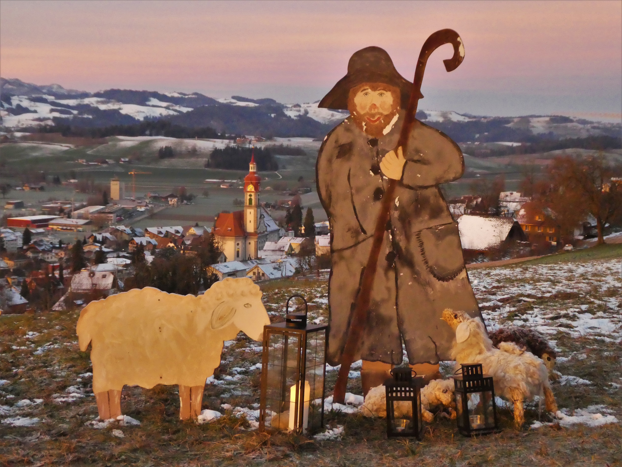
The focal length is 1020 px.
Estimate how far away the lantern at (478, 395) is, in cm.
440.0
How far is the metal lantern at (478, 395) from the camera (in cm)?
440.0
